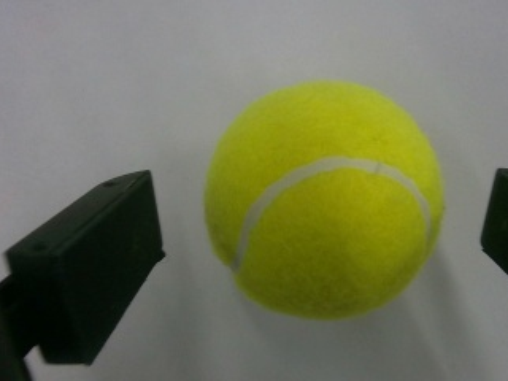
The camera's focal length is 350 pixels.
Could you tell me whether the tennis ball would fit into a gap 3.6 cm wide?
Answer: Nope.
